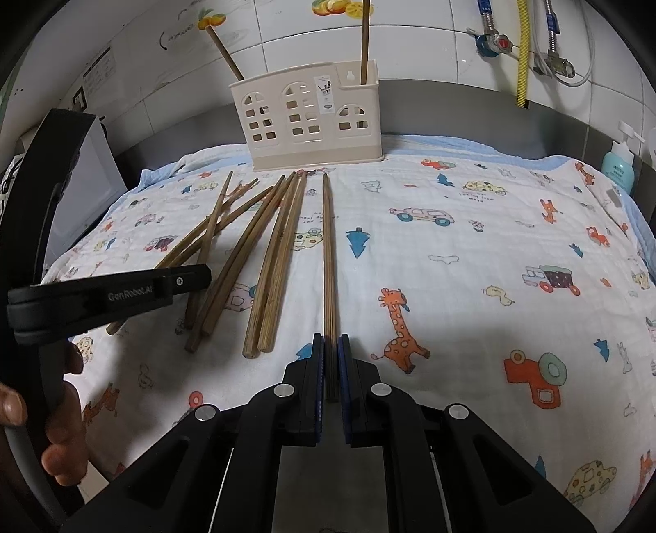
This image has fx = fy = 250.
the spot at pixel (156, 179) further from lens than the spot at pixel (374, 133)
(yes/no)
Yes.

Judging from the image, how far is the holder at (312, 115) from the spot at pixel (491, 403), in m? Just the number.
0.333

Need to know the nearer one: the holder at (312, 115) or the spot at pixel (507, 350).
spot at pixel (507, 350)

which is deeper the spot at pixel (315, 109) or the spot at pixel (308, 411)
spot at pixel (315, 109)

